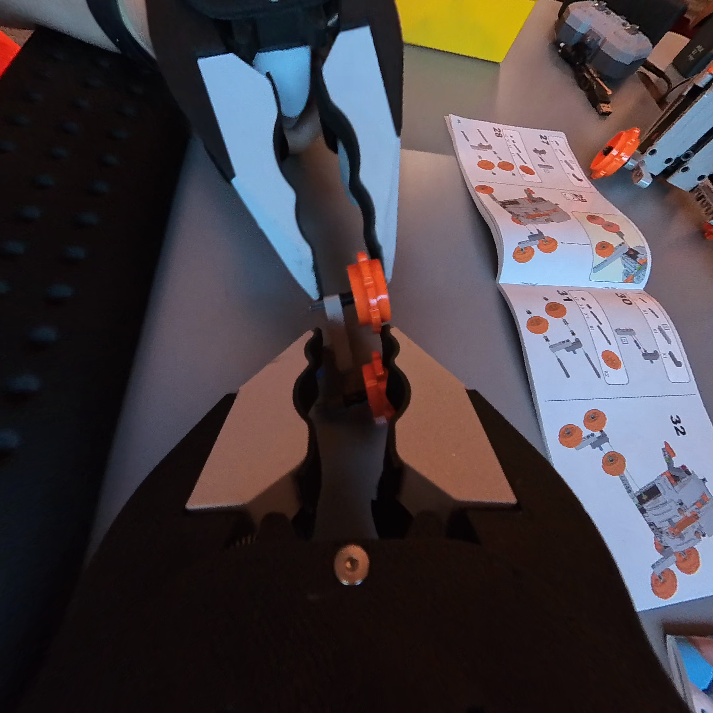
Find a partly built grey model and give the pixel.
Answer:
[671,150]

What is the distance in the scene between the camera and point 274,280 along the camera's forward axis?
177 mm

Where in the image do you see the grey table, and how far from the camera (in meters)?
(443, 216), 0.223 meters

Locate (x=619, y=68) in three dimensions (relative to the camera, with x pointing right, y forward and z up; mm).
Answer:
(300, 340, 327)

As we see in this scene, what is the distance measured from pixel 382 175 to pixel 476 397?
10.7 centimetres

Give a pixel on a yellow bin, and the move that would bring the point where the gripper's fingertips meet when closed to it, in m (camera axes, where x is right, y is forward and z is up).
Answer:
(459, 27), offset (0.104, 0.144, 0.314)

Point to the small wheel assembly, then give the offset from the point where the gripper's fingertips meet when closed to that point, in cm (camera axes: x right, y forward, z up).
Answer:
(369, 295), offset (0.7, -2.1, 1.4)

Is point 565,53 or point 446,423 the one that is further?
point 565,53

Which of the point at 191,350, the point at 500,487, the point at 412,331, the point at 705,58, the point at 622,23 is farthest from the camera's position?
the point at 705,58

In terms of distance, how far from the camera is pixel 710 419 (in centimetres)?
19.1

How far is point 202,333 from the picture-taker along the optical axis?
0.515 feet

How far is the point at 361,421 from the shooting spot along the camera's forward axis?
154 millimetres

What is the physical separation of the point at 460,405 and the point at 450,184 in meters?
0.217

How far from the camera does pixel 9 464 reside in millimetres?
105

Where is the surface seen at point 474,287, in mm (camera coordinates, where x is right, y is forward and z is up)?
(80, 202, 47)

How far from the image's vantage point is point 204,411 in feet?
0.468

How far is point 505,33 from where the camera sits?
11.93 inches

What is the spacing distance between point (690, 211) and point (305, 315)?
381 mm

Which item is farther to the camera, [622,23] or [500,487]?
[622,23]

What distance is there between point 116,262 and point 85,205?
0.118 feet

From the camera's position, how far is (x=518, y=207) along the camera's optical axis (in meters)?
0.224
